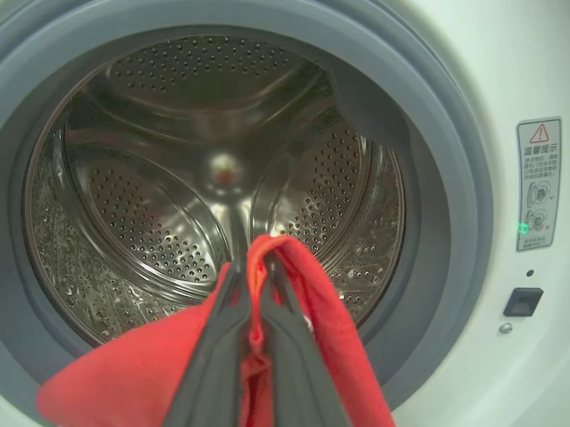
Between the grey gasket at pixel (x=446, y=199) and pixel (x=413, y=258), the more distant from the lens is pixel (x=413, y=258).
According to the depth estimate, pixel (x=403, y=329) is twenty-four centimetres from the camera.
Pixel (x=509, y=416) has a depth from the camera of twenty-five centimetres.
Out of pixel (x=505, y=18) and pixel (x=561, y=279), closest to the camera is pixel (x=505, y=18).
